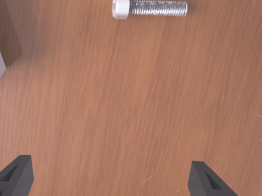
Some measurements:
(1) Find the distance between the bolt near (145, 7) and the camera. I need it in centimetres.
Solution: Its depth is about 21.5 cm.
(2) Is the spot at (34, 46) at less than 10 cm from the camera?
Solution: no
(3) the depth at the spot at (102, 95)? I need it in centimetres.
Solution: 24.3 cm or so.
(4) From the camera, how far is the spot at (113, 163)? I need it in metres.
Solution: About 0.266 m from the camera.
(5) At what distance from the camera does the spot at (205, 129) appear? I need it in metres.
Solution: The spot at (205, 129) sits about 0.283 m away.
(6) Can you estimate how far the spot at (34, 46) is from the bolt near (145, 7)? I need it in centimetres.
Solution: 9.4 cm
